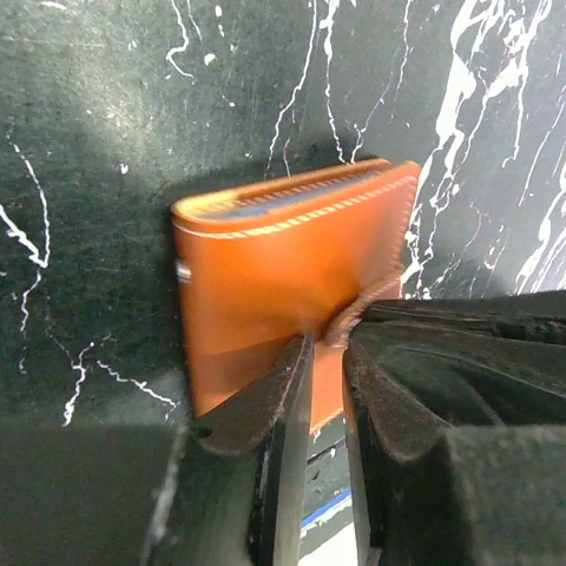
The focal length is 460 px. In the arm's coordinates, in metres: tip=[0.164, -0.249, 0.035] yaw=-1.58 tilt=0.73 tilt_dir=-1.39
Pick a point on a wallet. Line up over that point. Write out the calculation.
Wallet: at (283, 258)
Spot straight below the gripper: (286, 310)
Offset right in the picture ≈ -0.009 m
Offset up in the picture ≈ 0.037 m
Picture right, in the arm's axes = (cos(yaw), sin(yaw)) = (cos(-1.58), sin(-1.58)) = (-0.009, -1.000)
Picture up, in the arm's axes = (-sin(yaw), cos(yaw)) = (1.000, -0.009)
Move = offset right · picture right + offset up · picture up = -0.009 · (-0.009, -1.000) + 0.037 · (1.000, -0.009) = (0.037, 0.009) m
New position = tip + move = (0.164, -0.249) + (0.037, 0.009) = (0.201, -0.240) m
Length of the move = √(0.037² + 0.009²) = 0.038 m
Lined up before the move (within 0.02 m)? 0.038 ≥ 0.02, so no
